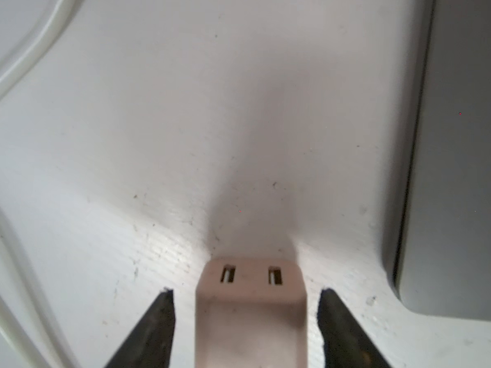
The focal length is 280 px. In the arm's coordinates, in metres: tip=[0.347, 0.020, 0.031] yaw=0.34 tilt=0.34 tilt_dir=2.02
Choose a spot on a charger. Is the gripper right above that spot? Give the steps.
Charger: at (251, 294)
Spot straight below the gripper: (243, 302)
Error right in the image ~ 0.003 m
Error up in the image ~ 0.002 m
Image right, in the arm's axes = (cos(yaw), sin(yaw)) = (cos(0.34), sin(0.34)) = (0.943, 0.333)
Image up, in the arm's axes = (-sin(yaw), cos(yaw)) = (-0.333, 0.943)
Move = error right * image right + error up * image up = 0.003 * (0.943, 0.333) + 0.002 * (-0.333, 0.943) = (0.002, 0.003) m
New position = tip + move = (0.347, 0.020) + (0.002, 0.003) = (0.349, 0.023) m
Length of the move = sqrt(0.002**2 + 0.003**2) = 0.004 m
Lined up (within 0.02 m)? 0.004 < 0.02, so yes
